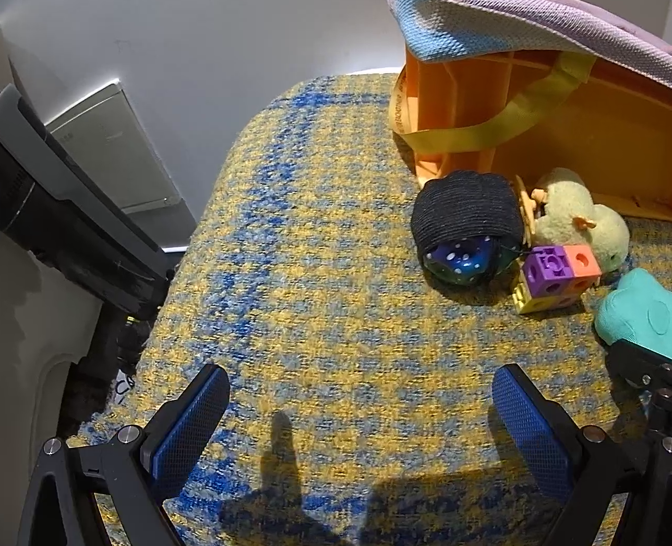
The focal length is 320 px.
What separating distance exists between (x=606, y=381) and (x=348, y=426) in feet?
0.457

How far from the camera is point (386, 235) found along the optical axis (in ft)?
0.626

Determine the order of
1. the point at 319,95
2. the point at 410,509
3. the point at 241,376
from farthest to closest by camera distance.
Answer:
the point at 319,95 > the point at 241,376 > the point at 410,509

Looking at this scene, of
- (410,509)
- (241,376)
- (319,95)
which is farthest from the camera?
(319,95)

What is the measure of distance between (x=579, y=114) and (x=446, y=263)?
0.129 m

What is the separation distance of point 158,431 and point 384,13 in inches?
17.79

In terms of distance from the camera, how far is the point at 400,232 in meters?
0.190

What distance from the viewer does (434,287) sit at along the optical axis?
16.8 cm

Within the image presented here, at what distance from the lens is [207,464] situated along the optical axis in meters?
0.133

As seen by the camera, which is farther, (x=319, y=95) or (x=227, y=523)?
(x=319, y=95)

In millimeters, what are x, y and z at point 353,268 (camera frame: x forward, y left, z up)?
(182, -10, 3)

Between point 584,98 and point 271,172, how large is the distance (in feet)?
0.751

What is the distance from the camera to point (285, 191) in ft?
0.741

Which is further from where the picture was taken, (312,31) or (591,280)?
(312,31)

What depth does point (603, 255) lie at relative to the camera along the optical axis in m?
0.139

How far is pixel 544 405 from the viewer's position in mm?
74

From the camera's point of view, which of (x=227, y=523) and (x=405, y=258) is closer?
(x=227, y=523)

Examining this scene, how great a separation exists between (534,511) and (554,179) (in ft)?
0.604

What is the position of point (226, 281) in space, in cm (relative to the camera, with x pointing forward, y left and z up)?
(19.1, 6.8, -0.5)

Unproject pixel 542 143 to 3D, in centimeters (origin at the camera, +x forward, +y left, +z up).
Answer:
(15.7, -12.7, 8.2)

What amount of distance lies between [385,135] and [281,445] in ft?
0.775

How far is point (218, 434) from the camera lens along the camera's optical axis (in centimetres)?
14.1

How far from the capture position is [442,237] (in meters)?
0.147
